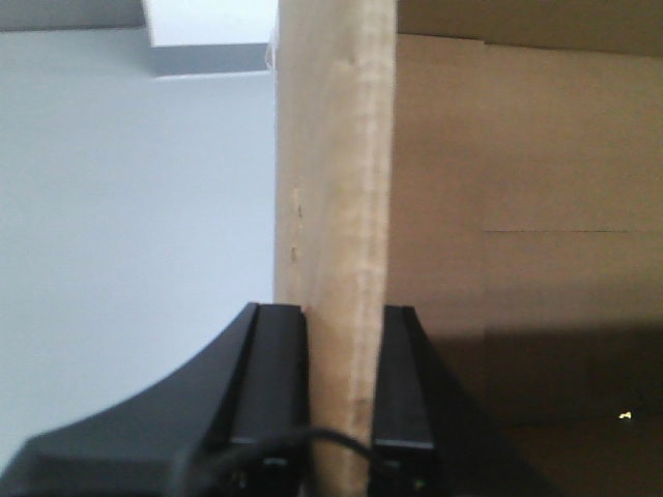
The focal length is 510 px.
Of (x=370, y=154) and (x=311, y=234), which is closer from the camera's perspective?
(x=370, y=154)

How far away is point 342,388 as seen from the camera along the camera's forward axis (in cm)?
8.0

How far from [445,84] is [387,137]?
28.1 centimetres

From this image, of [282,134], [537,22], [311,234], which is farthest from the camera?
[537,22]

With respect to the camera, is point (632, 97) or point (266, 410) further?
point (632, 97)

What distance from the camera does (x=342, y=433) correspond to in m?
0.076

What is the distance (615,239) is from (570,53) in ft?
0.445

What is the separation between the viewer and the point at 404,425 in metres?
0.075

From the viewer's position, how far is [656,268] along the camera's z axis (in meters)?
0.356

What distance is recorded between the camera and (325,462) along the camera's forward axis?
3.07 inches

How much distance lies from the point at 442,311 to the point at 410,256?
0.041 meters

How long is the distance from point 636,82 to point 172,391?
418 millimetres

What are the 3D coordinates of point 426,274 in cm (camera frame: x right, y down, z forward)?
(7.0, 3.3, 33.9)

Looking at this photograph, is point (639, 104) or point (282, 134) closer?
point (282, 134)

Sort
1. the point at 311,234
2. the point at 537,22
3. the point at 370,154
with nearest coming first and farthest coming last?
1. the point at 370,154
2. the point at 311,234
3. the point at 537,22

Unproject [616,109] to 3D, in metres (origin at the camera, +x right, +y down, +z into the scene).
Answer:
(0.212, -0.083, 0.367)

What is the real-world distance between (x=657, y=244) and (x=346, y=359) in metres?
0.355

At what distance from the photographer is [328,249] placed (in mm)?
86

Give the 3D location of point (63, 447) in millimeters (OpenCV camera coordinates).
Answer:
(-28, 25, 57)

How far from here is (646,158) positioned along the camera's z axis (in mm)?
379

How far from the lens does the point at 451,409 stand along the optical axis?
0.263ft

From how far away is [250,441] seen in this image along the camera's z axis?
0.235 feet

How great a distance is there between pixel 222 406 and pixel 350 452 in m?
0.019
